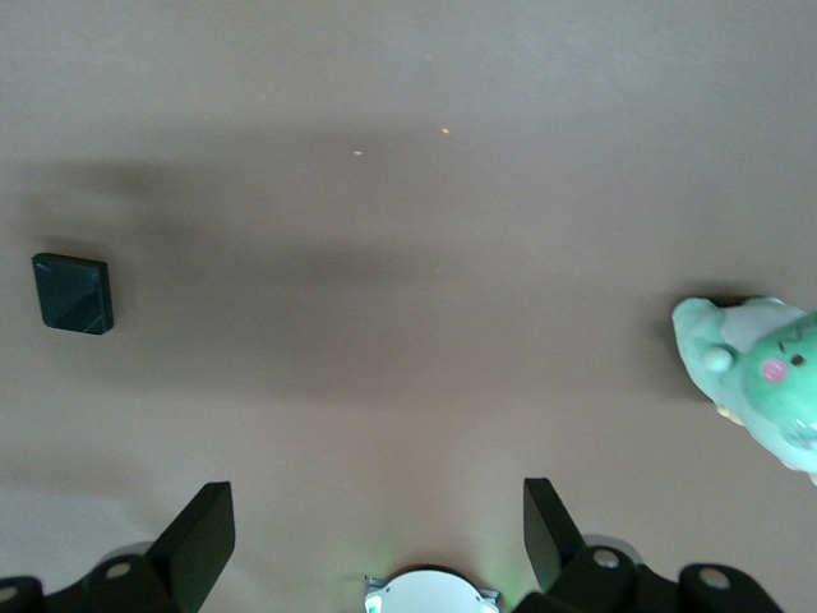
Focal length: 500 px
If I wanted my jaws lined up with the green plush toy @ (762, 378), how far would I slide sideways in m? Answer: Right by 0.279 metres
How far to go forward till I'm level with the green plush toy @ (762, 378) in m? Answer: 0.203 metres
